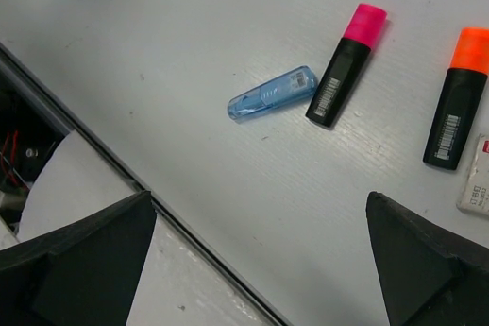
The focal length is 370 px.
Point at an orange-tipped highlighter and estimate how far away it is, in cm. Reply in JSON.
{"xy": [476, 47], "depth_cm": 26.6}
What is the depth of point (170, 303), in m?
0.33
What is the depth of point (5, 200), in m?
0.45
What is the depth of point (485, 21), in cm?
28.0
